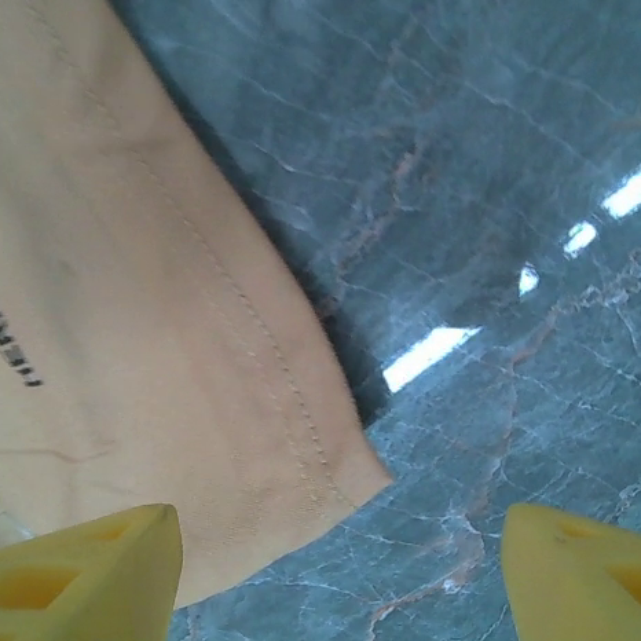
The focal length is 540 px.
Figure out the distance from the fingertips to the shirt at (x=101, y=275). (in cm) approx. 7.9 cm
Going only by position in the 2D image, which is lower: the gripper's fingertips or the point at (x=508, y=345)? the gripper's fingertips
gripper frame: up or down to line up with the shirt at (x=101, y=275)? up
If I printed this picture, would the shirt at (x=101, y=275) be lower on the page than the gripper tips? no
